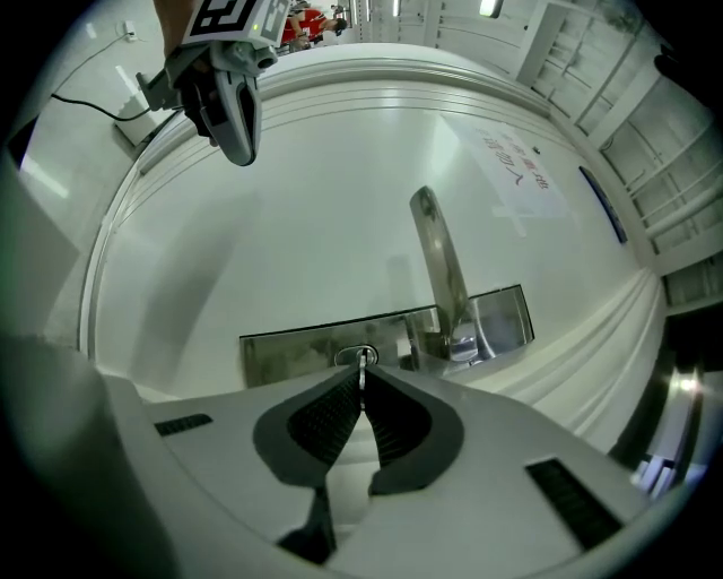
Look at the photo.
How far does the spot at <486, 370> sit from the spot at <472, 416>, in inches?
Looks like 5.6 in.
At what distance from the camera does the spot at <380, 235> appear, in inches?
Maybe 7.7 in.
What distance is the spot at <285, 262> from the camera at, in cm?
Around 19.1 cm.
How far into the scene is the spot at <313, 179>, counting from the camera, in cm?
Somewhere near 22.3 cm.
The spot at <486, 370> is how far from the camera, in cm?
Looks like 14.7 cm.
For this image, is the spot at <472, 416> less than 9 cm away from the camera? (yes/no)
yes
